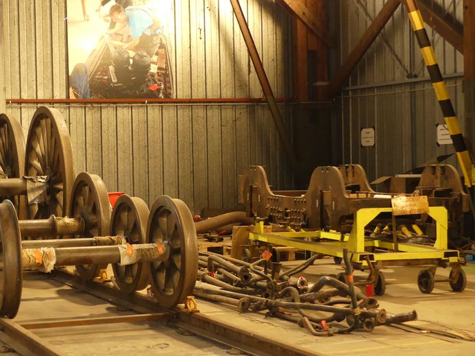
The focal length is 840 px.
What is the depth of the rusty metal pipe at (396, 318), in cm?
737.5
